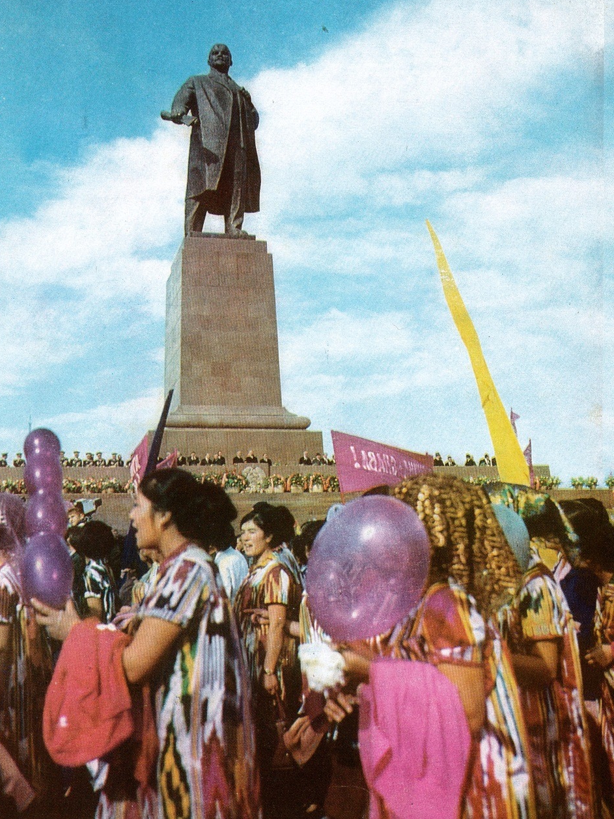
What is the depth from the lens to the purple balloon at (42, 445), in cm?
343.4
